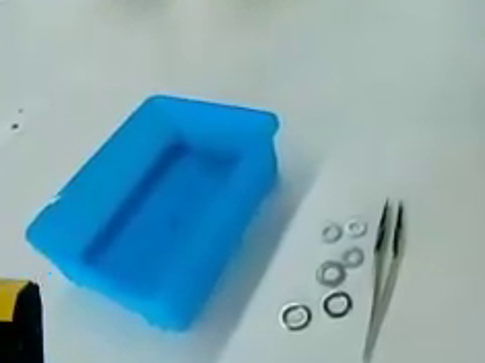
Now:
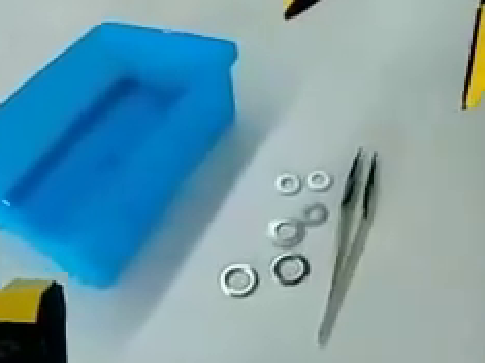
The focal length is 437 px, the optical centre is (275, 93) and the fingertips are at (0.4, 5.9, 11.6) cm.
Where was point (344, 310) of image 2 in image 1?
[382, 336]
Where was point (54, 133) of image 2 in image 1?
[118, 197]
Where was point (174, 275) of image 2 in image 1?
[239, 318]
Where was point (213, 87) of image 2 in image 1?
[259, 155]
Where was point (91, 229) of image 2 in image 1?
[166, 283]
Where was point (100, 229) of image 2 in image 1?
[173, 282]
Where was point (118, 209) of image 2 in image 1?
[191, 269]
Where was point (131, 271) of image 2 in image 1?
[202, 316]
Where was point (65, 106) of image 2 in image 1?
[126, 173]
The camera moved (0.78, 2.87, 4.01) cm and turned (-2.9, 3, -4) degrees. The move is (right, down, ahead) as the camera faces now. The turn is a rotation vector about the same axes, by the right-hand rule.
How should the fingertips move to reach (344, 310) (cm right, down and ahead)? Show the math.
Match in image 1: (382, 336)
Lens distortion: too large to triangulate
Estimated depth ~ 18.3 cm
Right of the camera ~ 3.2 cm
Down from the camera ~ 10.1 cm
From the fingertips = (right, down, depth) - fingertips = (3.2, 10.1, 18.3) - (0.4, 5.9, 11.6) = (2.8, 4.2, 6.7) cm
Between the fingers? no
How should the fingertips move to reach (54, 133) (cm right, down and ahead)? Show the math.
Match in image 1: (118, 197)
Lens distortion: too large to triangulate
Estimated depth ~ 27.6 cm
Right of the camera ~ -15.3 cm
Down from the camera ~ 2.8 cm
From the fingertips = (right, down, depth) - fingertips = (-15.3, 2.8, 27.6) - (0.4, 5.9, 11.6) = (-15.7, -3.1, 16.0) cm
Between the fingers? no
